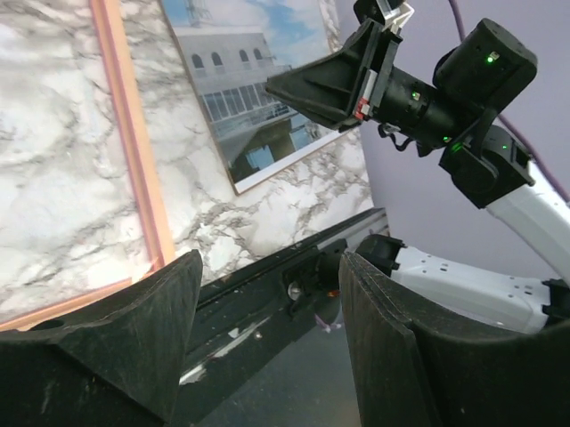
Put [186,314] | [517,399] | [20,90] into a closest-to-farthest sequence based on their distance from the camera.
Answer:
[517,399]
[186,314]
[20,90]

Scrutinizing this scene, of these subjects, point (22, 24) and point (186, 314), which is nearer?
point (186, 314)

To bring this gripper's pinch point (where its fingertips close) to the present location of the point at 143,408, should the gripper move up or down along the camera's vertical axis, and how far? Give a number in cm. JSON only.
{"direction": "down", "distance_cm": 3.0}

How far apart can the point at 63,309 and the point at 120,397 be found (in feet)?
0.953

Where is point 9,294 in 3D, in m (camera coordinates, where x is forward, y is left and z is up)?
(0.285, 0.230, -0.063)

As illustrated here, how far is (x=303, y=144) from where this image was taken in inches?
24.42

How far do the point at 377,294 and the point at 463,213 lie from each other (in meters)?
0.747

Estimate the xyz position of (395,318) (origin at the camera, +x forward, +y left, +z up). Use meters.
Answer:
(0.080, -0.025, -0.023)

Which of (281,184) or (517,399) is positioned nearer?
(517,399)

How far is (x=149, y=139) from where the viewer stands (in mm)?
395

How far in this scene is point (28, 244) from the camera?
29.8 cm

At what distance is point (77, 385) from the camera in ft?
0.198

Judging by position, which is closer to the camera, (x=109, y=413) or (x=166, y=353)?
(x=109, y=413)

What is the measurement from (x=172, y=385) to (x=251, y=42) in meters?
0.540

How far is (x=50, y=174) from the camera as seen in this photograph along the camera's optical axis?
1.034 feet

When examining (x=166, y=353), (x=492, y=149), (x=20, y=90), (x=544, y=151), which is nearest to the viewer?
(x=166, y=353)

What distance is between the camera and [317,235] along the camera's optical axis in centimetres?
63.5

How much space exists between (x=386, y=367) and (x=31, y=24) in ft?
1.332

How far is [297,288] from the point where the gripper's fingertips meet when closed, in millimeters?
428

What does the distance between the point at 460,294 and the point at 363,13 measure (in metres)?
0.371

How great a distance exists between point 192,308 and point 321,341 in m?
0.515

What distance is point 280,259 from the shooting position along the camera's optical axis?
0.552m

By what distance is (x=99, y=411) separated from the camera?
2.76 inches

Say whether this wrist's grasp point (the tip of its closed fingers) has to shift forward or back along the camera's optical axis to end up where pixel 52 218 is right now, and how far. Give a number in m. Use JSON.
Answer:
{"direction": "forward", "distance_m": 0.165}

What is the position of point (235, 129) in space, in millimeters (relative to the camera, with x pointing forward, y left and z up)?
(495, 73, 125)

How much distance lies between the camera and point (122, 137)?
14.49 inches

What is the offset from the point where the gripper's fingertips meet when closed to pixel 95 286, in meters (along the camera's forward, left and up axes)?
(0.188, 0.180, -0.049)
